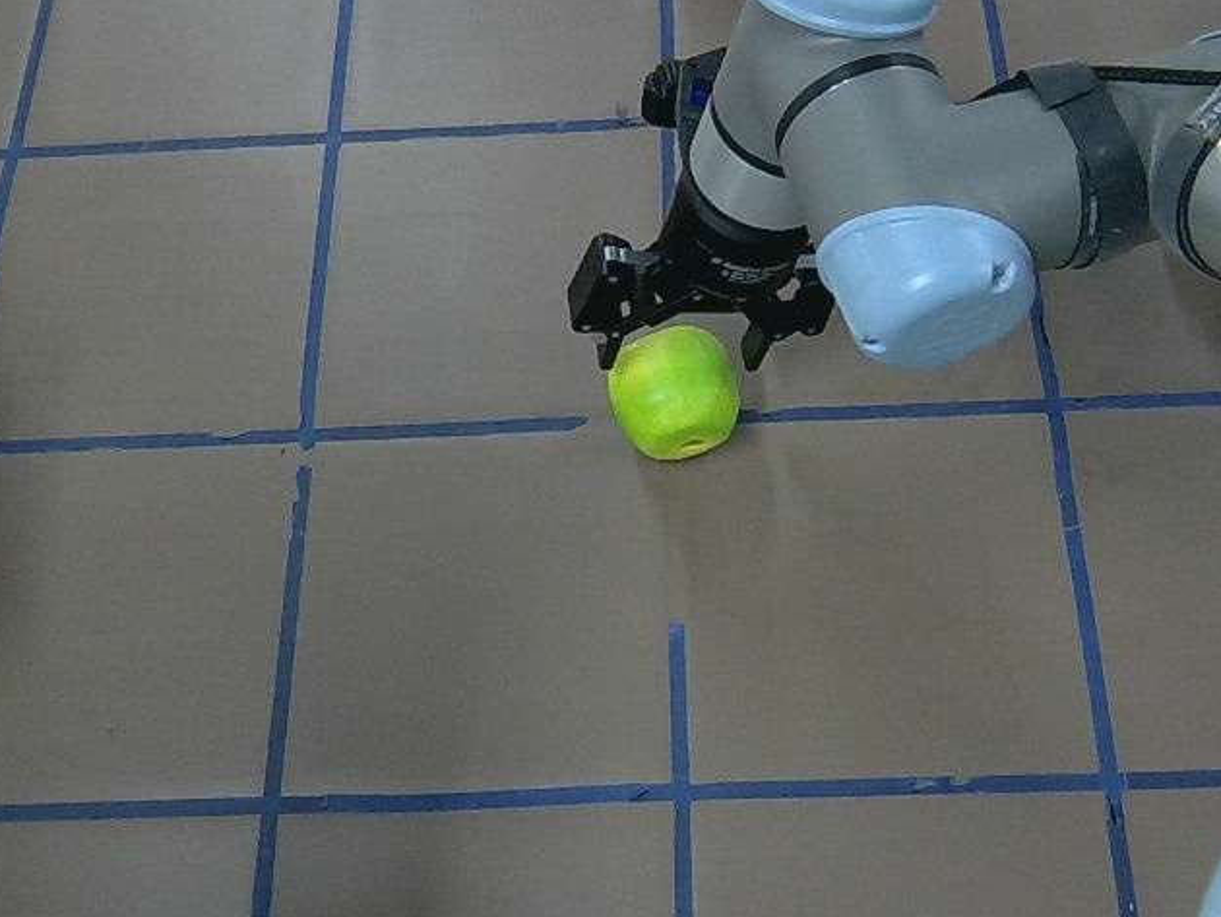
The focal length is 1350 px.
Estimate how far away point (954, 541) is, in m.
0.839
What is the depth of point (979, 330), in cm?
54.5
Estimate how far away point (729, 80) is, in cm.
61.7
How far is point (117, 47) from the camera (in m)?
1.040
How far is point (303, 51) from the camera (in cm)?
103.4
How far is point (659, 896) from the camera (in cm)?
76.4
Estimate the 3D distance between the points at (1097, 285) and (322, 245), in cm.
53.3
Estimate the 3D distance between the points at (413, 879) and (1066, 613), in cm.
41.6
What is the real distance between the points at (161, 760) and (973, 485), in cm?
52.5
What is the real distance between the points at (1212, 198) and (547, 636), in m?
0.475
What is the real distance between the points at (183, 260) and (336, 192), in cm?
11.8
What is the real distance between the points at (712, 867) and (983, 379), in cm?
35.6
